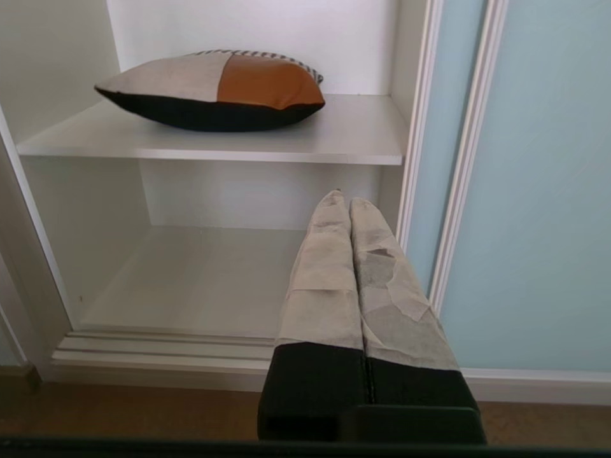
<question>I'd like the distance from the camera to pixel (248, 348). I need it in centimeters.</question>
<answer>Roughly 90.6 centimeters.</answer>
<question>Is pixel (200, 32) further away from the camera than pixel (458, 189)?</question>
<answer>Yes.</answer>
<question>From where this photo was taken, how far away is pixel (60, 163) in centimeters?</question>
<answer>Roughly 82.9 centimeters.</answer>
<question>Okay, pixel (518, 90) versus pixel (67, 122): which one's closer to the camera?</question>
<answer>Pixel (518, 90).</answer>
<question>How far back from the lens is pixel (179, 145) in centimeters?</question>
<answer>Roughly 76.4 centimeters.</answer>
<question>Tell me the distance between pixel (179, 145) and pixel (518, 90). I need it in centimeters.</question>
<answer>Roughly 57.7 centimeters.</answer>
